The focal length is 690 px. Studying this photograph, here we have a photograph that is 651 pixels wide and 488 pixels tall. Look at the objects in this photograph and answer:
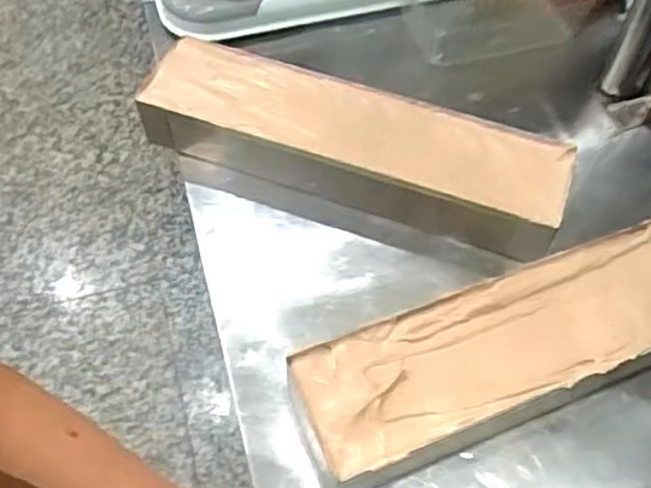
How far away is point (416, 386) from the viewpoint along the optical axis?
50.7 centimetres

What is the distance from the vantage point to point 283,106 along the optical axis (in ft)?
2.178

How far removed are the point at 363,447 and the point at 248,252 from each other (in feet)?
0.778

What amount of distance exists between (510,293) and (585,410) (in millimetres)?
120

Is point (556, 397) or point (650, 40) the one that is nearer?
point (556, 397)

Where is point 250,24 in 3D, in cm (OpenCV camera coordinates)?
(-8.7, -25.3, 80.4)

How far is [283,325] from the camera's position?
1.973 ft

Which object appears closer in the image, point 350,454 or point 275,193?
point 350,454

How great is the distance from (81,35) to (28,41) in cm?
16.0

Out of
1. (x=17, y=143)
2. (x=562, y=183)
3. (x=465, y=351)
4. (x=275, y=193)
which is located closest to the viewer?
(x=465, y=351)

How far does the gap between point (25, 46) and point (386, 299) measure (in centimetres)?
177.0

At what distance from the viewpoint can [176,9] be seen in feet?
2.563

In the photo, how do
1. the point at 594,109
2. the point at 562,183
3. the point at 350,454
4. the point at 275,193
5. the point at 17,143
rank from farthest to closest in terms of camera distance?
the point at 17,143, the point at 594,109, the point at 275,193, the point at 562,183, the point at 350,454

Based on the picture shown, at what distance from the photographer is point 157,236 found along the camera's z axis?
1.642 metres

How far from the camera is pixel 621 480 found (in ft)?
1.767

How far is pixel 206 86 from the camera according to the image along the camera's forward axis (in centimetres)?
66.9

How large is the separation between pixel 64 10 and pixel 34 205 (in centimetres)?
78.3

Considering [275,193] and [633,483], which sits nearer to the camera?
[633,483]

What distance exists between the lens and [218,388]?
1411mm

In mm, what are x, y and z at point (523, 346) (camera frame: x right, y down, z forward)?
(151, 78, 528)

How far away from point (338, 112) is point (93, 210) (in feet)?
3.835

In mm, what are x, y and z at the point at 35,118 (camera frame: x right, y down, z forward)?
(-766, -331, 1848)

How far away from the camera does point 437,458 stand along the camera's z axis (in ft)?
1.750
